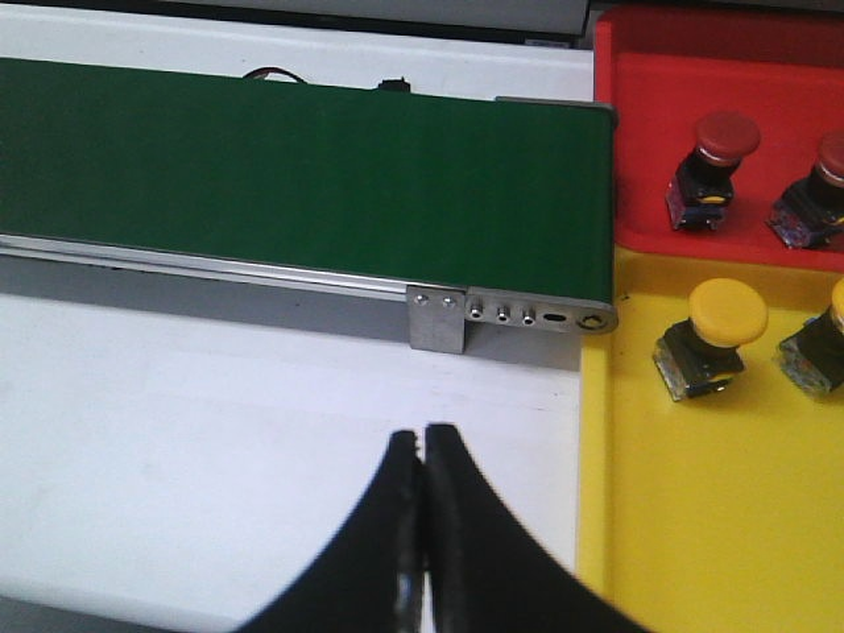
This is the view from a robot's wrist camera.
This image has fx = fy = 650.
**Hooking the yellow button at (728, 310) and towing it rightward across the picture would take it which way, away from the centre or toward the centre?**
Away from the centre.

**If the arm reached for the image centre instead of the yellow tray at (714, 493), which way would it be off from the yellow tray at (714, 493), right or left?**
Left.

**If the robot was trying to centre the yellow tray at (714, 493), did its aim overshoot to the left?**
Yes.

